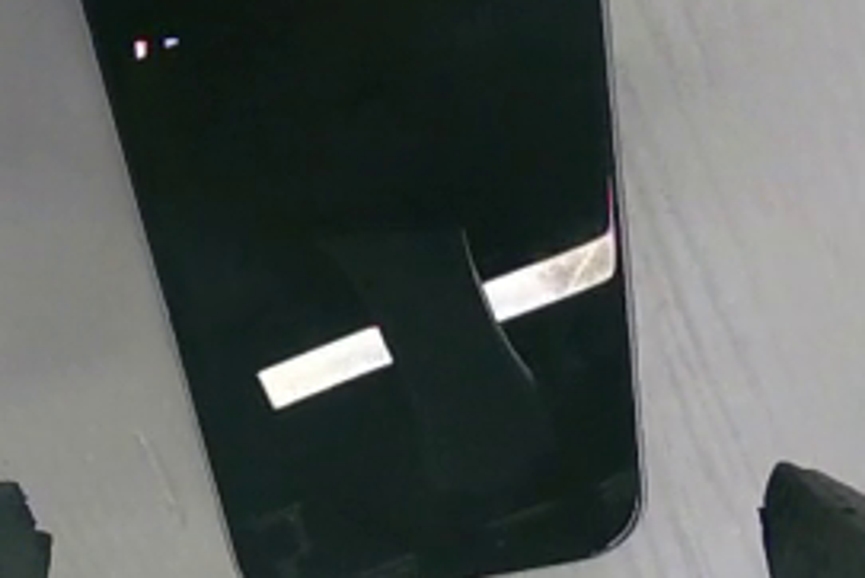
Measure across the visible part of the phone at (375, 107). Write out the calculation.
Actual span ~ 7.0 cm
Edges: (125, 151), (606, 68)
Span in the image = sqrt((606 - 125)**2 + (151 - 68)**2) = 488 px
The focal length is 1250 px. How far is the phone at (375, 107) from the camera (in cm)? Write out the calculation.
Depth = focal length * actual span / span in the image = 1250 * 7.0 / 488 = 17.9 cm
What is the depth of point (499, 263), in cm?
19.2
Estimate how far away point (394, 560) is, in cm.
21.5
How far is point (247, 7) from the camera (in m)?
0.172
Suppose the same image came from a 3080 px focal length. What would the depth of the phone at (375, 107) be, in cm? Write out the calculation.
Depth = focal length * actual span / span in the image = 3080 * 7.0 / 488 = 44.2 cm
